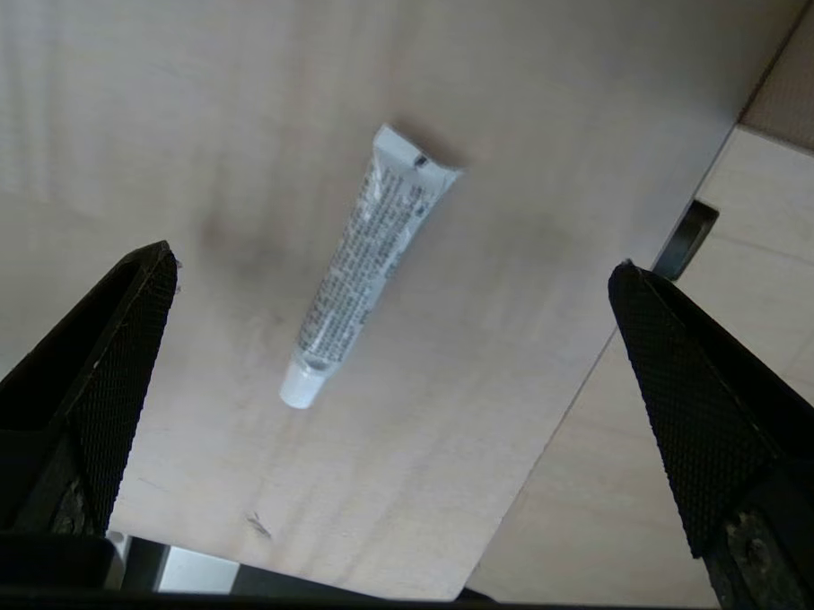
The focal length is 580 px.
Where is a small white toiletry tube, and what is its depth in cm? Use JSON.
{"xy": [362, 265], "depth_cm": 12.4}
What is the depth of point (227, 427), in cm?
15.6
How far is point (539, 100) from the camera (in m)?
0.115
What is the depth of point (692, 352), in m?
0.094
